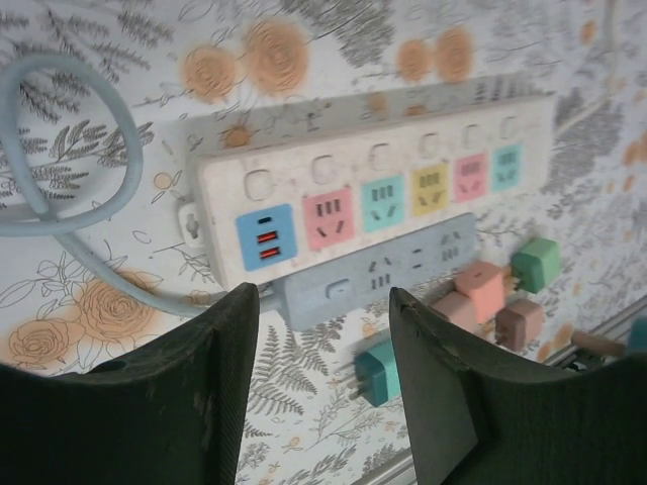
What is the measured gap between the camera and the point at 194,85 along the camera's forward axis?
0.215 meters

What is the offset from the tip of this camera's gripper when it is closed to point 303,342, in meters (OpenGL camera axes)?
(-0.013, -0.057, -0.155)

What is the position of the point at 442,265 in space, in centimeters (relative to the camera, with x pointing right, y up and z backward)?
(9.8, -1.8, -31.7)

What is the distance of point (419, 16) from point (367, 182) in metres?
0.127

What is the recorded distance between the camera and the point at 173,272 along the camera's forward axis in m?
0.238

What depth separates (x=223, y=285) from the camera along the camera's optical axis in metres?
0.226

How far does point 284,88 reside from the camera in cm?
24.1

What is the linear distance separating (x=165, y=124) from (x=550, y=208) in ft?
1.287

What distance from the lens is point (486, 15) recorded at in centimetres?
30.4

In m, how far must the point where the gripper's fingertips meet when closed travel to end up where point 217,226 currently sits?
0.089

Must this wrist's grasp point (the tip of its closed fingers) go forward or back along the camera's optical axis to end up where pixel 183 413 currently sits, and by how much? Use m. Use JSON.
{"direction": "back", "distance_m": 0.075}

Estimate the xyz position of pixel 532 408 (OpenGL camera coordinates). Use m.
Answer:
(0.026, -0.020, -0.047)

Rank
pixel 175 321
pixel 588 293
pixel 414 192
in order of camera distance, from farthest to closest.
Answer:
pixel 588 293 → pixel 414 192 → pixel 175 321

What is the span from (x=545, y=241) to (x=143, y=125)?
39.1cm

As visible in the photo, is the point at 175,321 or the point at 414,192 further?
the point at 414,192

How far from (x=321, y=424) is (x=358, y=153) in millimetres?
234

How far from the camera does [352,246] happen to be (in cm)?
26.3

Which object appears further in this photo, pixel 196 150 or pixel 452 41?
pixel 452 41

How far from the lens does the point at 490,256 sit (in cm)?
39.2

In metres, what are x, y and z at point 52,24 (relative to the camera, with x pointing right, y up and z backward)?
(-0.122, 0.100, -0.179)

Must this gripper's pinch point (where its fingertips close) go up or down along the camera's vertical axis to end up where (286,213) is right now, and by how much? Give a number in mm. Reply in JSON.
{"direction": "up", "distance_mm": 36}

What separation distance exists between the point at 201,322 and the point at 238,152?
129 millimetres

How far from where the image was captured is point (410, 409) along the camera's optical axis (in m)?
0.112

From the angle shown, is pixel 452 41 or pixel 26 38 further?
pixel 452 41

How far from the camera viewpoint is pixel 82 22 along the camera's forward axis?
0.184m

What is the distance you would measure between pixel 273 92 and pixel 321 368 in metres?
0.211

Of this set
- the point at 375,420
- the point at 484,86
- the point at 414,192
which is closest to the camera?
the point at 414,192
